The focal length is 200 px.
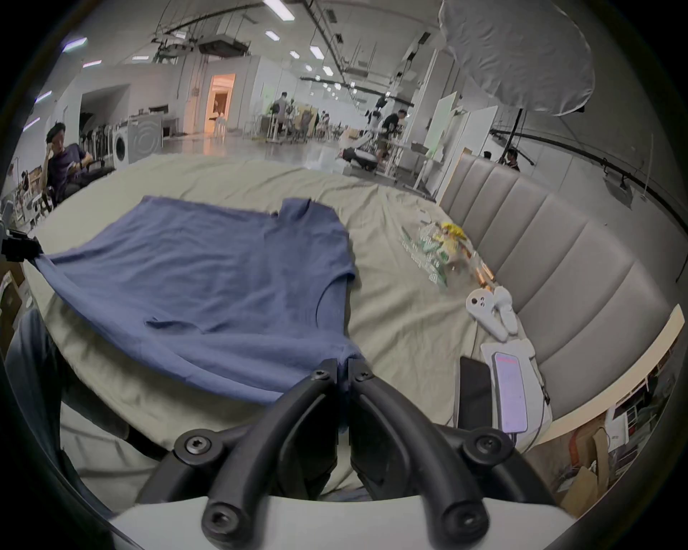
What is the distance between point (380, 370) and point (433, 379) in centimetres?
8.7

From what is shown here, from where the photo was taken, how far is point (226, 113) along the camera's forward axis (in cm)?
468.2

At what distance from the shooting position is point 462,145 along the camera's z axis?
7.716ft

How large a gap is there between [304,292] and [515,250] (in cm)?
60.5

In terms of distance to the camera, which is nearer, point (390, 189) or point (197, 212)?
point (197, 212)

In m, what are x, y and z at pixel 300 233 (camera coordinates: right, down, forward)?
(-0.099, -0.093, 0.442)

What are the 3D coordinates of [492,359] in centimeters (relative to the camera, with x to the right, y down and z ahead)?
(28.1, 15.9, 29.7)

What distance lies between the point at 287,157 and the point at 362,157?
143.2cm

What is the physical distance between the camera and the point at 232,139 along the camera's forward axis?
4.21 meters

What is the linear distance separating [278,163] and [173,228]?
0.72m

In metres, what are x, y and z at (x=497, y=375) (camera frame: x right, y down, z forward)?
(0.274, 0.179, 0.268)

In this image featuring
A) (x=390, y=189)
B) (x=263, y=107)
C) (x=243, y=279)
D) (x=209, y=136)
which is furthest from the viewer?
(x=263, y=107)

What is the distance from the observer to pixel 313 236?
444mm

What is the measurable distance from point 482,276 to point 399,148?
161.52 inches

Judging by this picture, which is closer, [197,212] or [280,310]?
[280,310]

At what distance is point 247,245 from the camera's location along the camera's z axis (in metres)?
0.37

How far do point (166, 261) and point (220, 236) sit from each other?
0.13 metres

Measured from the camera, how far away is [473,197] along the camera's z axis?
71.0cm

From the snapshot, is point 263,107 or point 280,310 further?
point 263,107

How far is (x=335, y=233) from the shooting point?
452 mm

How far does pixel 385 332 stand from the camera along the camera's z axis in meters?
0.30

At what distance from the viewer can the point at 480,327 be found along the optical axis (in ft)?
1.20

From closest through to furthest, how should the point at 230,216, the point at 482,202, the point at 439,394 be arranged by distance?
the point at 439,394 → the point at 230,216 → the point at 482,202
